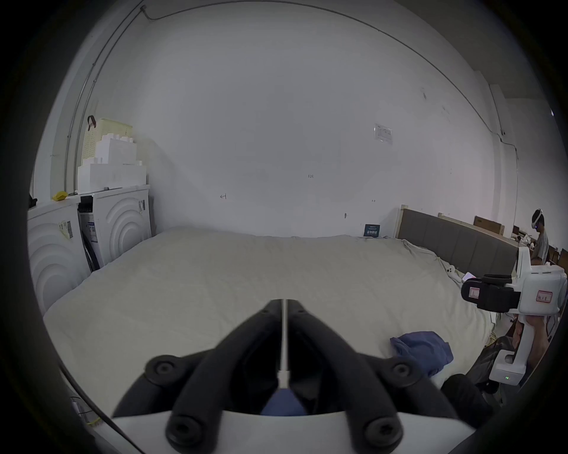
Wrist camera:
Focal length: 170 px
the spot at pixel (201, 115) distance to camera (centimeters): 100
distance from the spot at pixel (169, 168) to the spot at pixel (343, 91) (centimeters): 158
camera-to-spot at pixel (275, 199) distance (centimeters): 124
the spot at pixel (289, 138) to the spot at pixel (285, 130) dist (centimeters): 7
nearer the camera, the spot at pixel (378, 321) or the spot at pixel (289, 138): spot at pixel (378, 321)
the spot at pixel (275, 199) ↔ the spot at pixel (201, 115) distance (centimeters): 90
